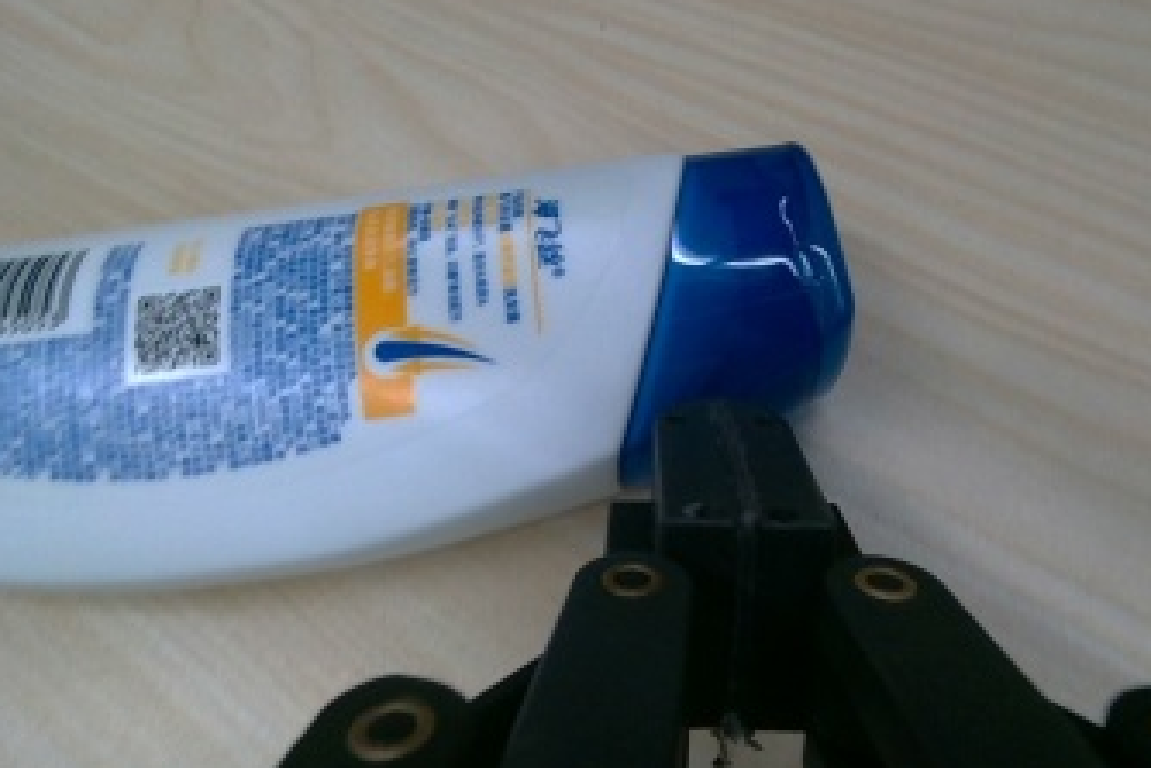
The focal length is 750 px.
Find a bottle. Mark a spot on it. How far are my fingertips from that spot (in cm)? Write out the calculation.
Where the fingertips would meet: pixel (699, 446), depth ≈ 11.2 cm
Bottle: pixel (325, 353), depth ≈ 10.7 cm
Forward = object depth − fingertip depth = 10.7 − 11.2 = -0.5 cm
Right of the fingertips ≈ -5.4 cm
Down from the fingertips ≈ -1.4 cm
Total distance = √(forward² + right² + down²) = √((-0.5)² + (-5.4)² + (-1.4)²) = 5.6 cm
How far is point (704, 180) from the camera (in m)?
0.109
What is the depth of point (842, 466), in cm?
13.0
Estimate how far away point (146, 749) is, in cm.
11.7
